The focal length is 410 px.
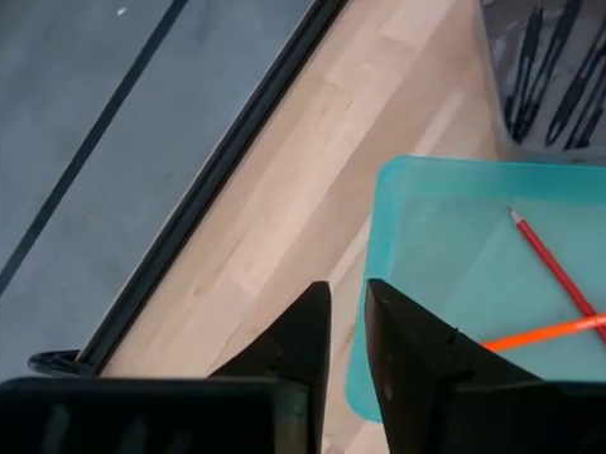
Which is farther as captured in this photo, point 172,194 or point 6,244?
point 6,244

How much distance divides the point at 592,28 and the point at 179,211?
0.41 metres

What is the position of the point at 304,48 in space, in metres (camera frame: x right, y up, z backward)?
(0.002, 0.189, -0.432)

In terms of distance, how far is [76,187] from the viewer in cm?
168.9

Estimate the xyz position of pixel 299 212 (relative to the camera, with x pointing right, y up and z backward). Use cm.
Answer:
(-0.3, 1.4, -40.0)

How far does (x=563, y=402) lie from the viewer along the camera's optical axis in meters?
0.04

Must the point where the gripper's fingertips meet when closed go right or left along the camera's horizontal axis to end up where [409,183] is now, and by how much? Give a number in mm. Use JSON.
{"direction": "right", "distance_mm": 78}

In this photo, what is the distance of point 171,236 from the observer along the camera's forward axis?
1.433 ft

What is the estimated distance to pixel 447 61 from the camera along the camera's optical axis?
381 millimetres

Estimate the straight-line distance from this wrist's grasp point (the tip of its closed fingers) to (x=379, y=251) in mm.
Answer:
249

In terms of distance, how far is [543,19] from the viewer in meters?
0.36

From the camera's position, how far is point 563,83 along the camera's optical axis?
0.34m

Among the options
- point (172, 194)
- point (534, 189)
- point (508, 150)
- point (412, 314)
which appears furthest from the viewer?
point (172, 194)

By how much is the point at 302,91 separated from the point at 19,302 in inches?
68.05

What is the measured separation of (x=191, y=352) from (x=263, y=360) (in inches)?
14.63

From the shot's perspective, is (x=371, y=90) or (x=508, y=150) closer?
(x=508, y=150)

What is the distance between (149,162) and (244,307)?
4.414 ft

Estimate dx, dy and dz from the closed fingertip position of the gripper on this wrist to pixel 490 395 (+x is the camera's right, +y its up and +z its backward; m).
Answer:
(0.011, 0.000, 0.062)

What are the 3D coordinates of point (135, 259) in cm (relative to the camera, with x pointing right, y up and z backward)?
(-61.0, -11.8, -149.3)

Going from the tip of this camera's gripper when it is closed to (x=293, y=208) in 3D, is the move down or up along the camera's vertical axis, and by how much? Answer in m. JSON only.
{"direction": "up", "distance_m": 0.038}

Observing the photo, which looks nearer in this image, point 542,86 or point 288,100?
point 542,86

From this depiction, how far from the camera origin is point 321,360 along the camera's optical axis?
0.218ft

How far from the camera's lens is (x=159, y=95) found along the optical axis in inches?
64.96

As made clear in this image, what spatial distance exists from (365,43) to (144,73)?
155.0 centimetres

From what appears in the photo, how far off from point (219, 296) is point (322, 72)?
10.02 inches

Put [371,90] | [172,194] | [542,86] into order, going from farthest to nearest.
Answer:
1. [172,194]
2. [371,90]
3. [542,86]

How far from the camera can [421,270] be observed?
1.138ft
